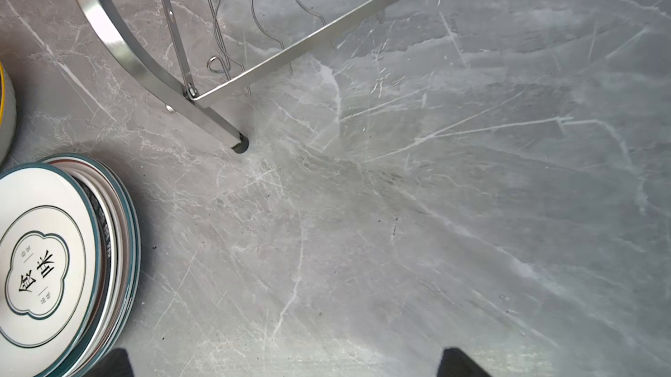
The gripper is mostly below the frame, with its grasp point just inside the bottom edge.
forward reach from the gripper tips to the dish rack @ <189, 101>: 14.3cm
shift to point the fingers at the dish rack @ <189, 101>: 6.9cm left / 4.8cm up
